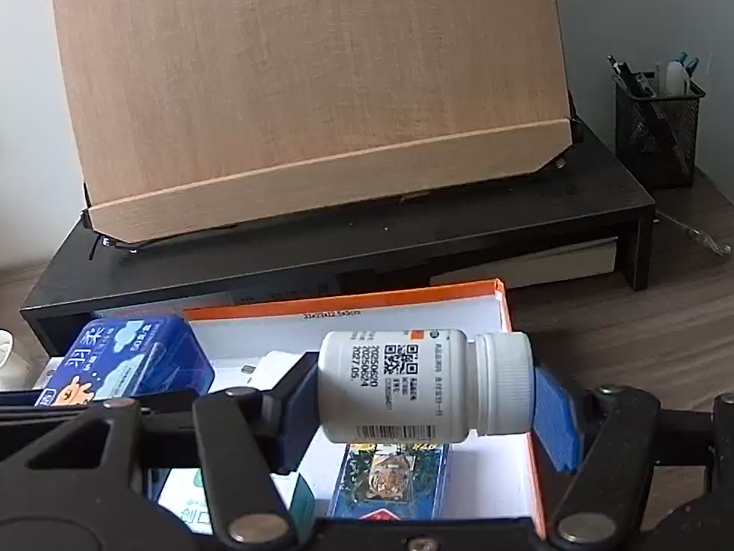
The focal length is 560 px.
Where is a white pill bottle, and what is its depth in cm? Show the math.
Position in the image: (421, 384)
Endpoints: (426, 329), (426, 442)
Size in pixels = 442 - 329 = 113 px
True size ≈ 2.7 cm
Depth = focal length · true size / size in pixels = 560 · 2.7 / 113 = 13.4 cm
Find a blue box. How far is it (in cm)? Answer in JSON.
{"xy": [116, 356], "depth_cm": 18.1}
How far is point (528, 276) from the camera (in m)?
0.411
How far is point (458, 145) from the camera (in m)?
0.391
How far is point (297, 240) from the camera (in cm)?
38.5
